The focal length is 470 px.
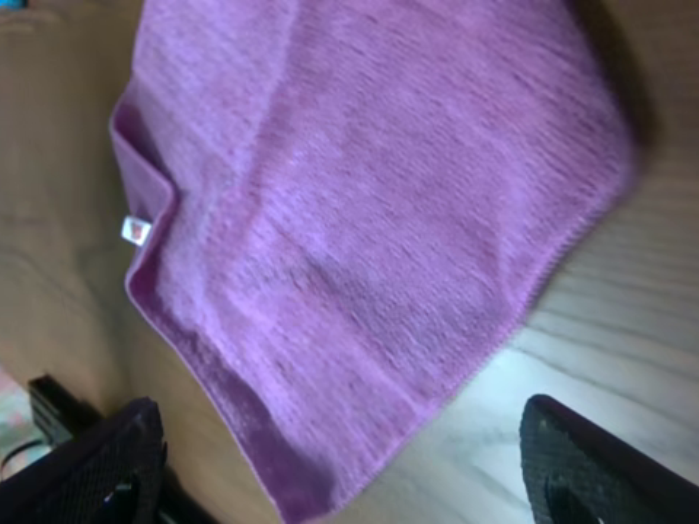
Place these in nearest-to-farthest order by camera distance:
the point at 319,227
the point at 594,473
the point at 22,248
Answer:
the point at 594,473, the point at 319,227, the point at 22,248

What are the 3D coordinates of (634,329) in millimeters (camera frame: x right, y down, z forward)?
(94, 22, 158)

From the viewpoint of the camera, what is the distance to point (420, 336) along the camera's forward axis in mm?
209

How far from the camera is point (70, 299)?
47.6 centimetres

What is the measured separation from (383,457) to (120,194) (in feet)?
0.917

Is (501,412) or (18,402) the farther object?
(18,402)

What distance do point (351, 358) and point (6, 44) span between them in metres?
0.497

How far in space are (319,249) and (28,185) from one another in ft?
1.388

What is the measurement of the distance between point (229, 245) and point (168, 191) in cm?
6.4

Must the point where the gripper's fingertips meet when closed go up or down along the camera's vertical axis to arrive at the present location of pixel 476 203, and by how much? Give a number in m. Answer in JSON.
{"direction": "up", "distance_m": 0.057}

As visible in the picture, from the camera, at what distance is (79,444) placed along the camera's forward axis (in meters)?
0.071

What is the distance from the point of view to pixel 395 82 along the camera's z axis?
0.197 meters

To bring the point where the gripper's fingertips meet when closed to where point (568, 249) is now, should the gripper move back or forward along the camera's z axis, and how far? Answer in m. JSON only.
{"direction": "forward", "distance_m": 0.071}

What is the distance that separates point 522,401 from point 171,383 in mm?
281

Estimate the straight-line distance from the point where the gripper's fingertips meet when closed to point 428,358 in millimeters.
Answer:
119

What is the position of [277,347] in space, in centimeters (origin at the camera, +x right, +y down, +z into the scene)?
(-4.2, 5.0, 27.6)

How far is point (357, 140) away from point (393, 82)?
0.098 ft

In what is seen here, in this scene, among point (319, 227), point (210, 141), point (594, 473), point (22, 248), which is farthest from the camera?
point (22, 248)

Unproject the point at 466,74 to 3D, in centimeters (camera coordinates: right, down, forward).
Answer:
(4.3, -6.9, 17.4)

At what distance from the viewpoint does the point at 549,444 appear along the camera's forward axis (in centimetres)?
8.5

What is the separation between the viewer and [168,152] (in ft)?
1.015

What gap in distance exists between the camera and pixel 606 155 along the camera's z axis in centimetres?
14.2

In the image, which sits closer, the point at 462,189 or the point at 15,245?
the point at 462,189

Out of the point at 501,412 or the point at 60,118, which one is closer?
the point at 501,412

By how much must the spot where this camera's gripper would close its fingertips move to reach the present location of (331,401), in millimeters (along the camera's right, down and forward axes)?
(-7, 41, 162)

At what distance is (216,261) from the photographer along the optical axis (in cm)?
29.6

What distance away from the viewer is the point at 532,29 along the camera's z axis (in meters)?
0.149
